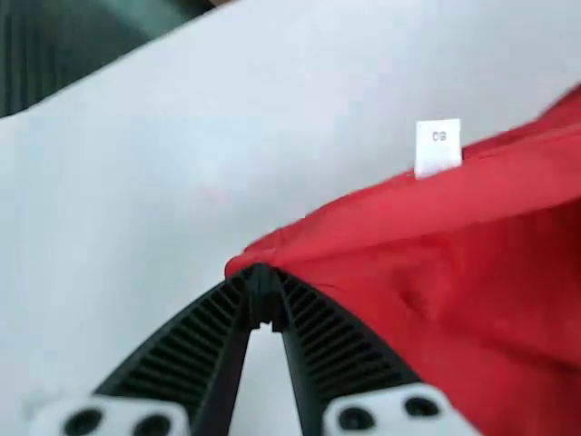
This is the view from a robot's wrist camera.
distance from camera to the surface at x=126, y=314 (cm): 34.2
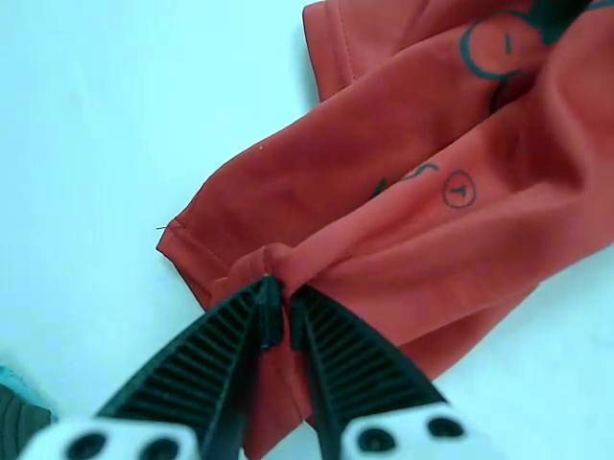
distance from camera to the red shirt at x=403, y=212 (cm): 14.7
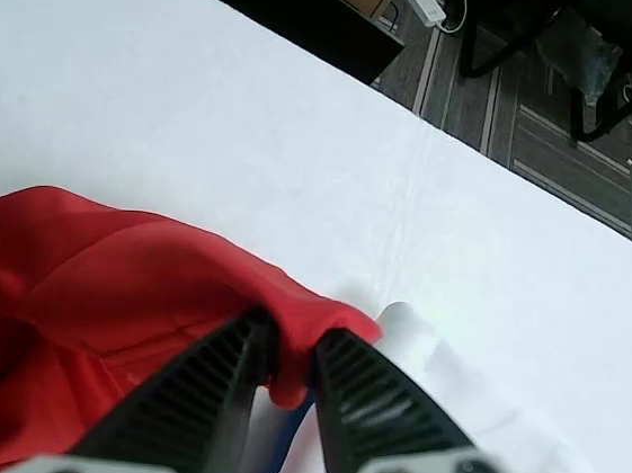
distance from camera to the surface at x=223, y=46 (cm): 33.2
